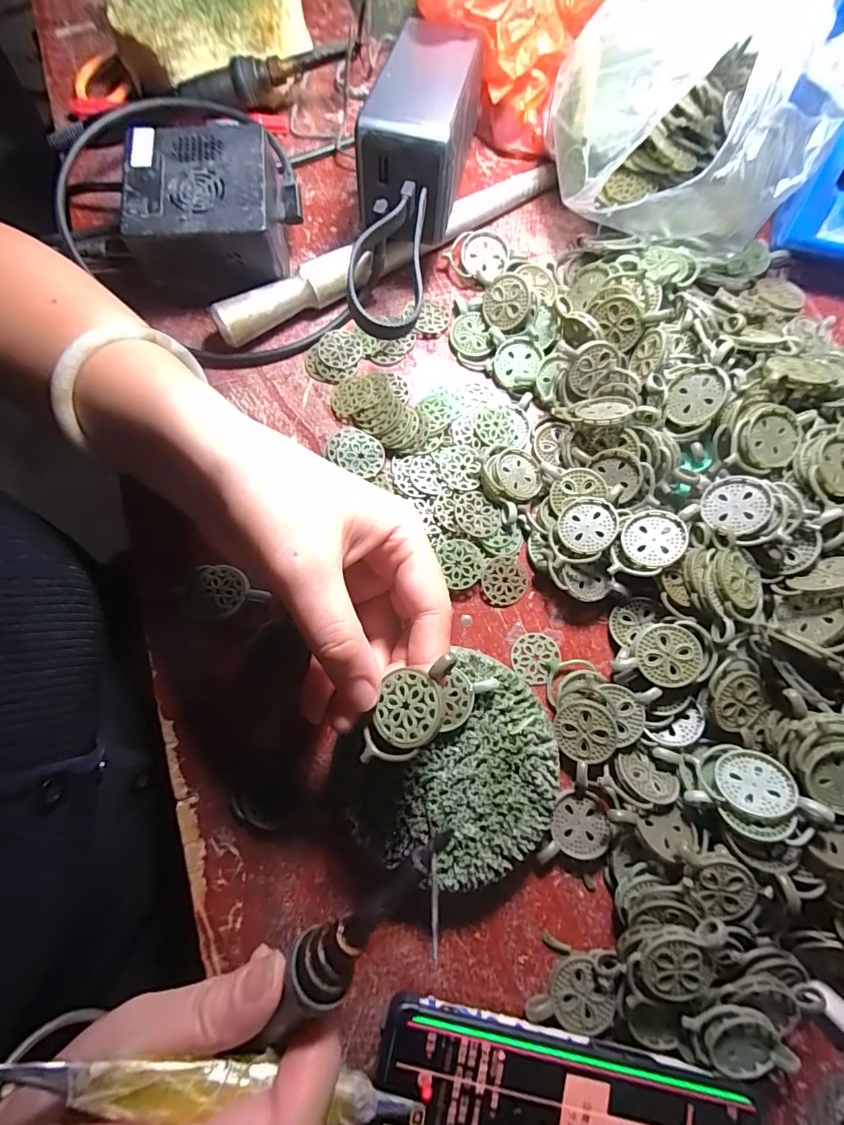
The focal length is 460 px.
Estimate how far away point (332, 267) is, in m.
0.27
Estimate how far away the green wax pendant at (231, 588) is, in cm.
24.3
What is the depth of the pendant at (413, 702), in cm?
17.7
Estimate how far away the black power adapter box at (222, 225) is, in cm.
26.7
